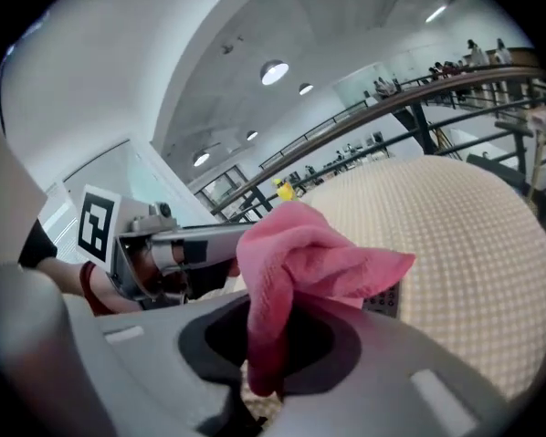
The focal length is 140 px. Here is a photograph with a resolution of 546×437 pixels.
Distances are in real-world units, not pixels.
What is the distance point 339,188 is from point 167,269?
705 mm

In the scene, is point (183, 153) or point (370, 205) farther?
point (183, 153)

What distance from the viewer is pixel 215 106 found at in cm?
365.5

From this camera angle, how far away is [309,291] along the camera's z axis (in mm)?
78

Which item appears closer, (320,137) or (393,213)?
(393,213)

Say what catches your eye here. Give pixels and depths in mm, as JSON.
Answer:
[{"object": "pink cloth", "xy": [295, 263], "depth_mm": 76}]

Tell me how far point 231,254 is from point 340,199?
1.839 ft

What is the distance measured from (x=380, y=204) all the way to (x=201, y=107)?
515.4 cm

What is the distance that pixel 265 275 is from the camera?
2.79 inches

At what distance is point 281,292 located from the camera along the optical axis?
0.233ft

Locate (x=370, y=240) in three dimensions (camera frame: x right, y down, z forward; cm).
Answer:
(26.3, 5.8, 32.5)

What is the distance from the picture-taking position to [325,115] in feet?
16.892

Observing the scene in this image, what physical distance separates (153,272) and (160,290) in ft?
0.076

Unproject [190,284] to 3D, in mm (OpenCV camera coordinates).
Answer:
(-103, 82, 147)

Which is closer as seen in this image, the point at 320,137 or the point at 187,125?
the point at 320,137

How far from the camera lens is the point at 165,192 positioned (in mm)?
1456

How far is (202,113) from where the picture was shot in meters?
3.591

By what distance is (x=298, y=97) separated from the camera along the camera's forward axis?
4.923m
